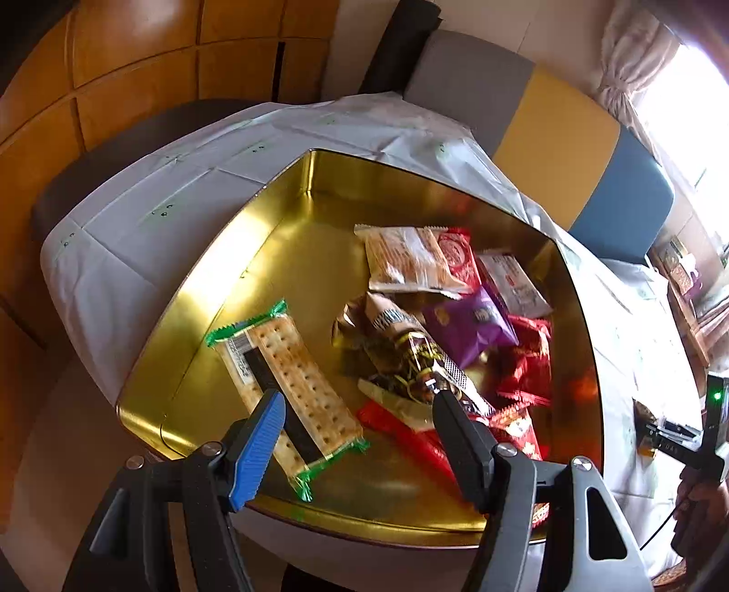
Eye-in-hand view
Operator: Is the point at (265, 265) or the point at (215, 404) the nearer one? Answer in a sentence.
Robot: Of the point at (265, 265) and the point at (215, 404), the one in front from the camera's view is the point at (215, 404).
Operator: Tell me the distance from the viewpoint to the point at (401, 484). Give it in meters. Round it. Answer in a sentence.
Robot: The estimated depth of the point at (401, 484) from the camera is 0.14 m.
Operator: Give the depth of the point at (258, 278) relative to the camera. Give it in meters. Round it. Answer in a sentence.
Robot: In this image, the depth of the point at (258, 278) is roughly 0.20 m.
Operator: From the camera, how far is the point at (448, 226) in meters? Round it. Answer in a sentence.
Robot: The point at (448, 226) is at a depth of 0.27 m.
Operator: Is the point at (176, 201) in excess of 0.1 m from the lens?
Robot: Yes
Operator: Checking: how far is the point at (271, 197) from my camera right now in meters? Round it. Answer in a sentence.
Robot: The range from the camera to the point at (271, 197) is 0.20 m.
Operator: How far is the point at (271, 197) located from the point at (265, 265) in meters? Round it. Answer in a sentence.
Robot: distance from the point at (271, 197) to the point at (265, 265) is roughly 0.06 m
